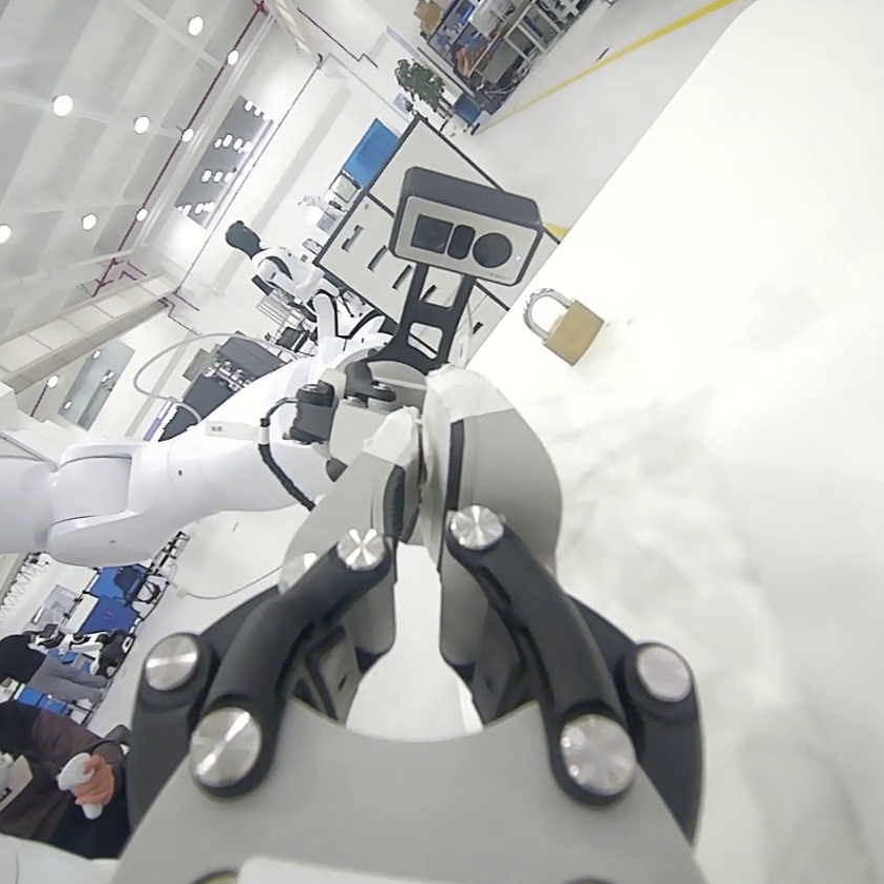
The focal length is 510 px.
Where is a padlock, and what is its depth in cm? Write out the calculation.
Pixel: (577, 328)
Edge pixels: (543, 343), (574, 301)
Size in pixels = √((574 − 543)² + (343 − 301)²) = 52 px
Physical size ≈ 4.1 cm
Depth = focal length × physical size / size in pixels = 510 × 4.1 / 52 = 40.2 cm
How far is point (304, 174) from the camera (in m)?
5.616
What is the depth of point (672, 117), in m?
0.503
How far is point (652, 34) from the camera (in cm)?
289.3
